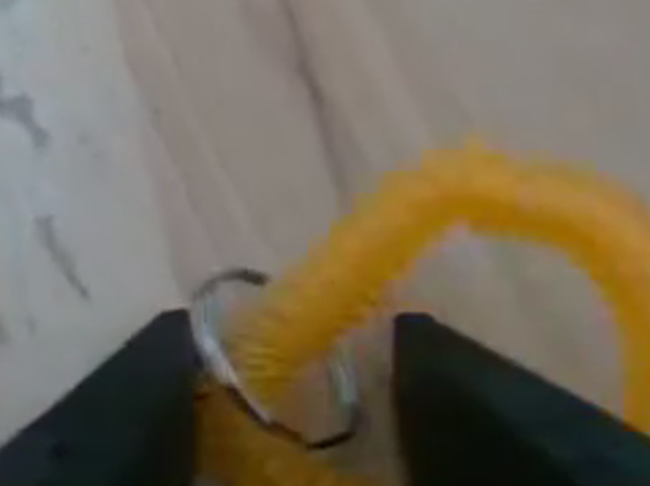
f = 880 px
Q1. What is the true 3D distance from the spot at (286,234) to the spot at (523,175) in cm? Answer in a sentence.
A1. The 3D distance between the spot at (286,234) and the spot at (523,175) comes to 2.6 centimetres.

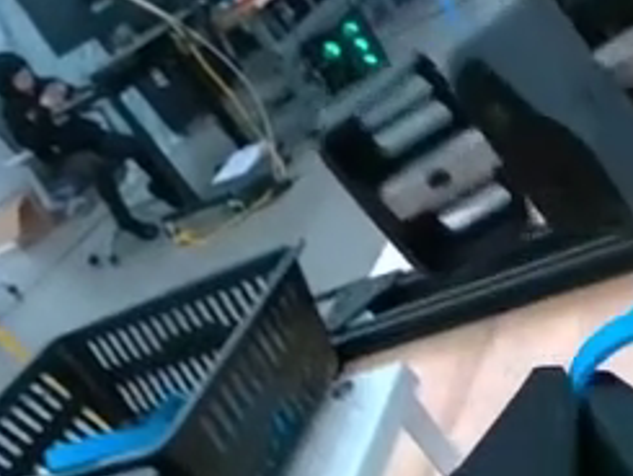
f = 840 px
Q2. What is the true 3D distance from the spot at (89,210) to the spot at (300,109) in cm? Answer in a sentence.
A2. The 3D distance between the spot at (89,210) and the spot at (300,109) comes to 165.2 centimetres.

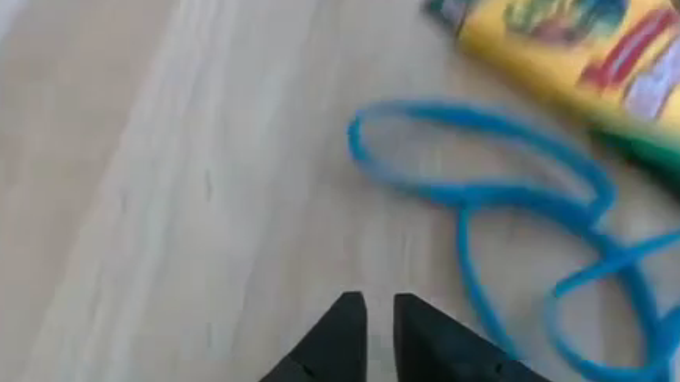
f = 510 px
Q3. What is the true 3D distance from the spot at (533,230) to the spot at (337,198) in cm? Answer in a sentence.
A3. The 3D distance between the spot at (533,230) and the spot at (337,198) comes to 5.6 centimetres.

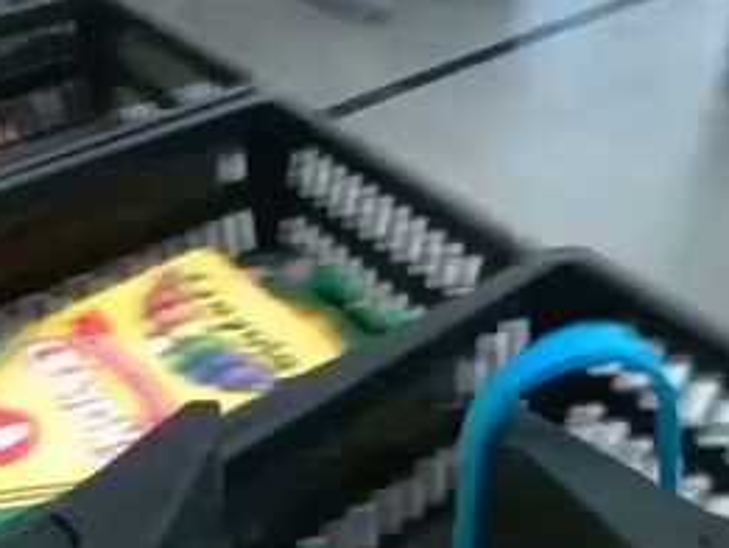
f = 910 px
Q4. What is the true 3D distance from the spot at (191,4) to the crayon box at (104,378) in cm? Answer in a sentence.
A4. The 3D distance between the spot at (191,4) and the crayon box at (104,378) comes to 308.0 centimetres.

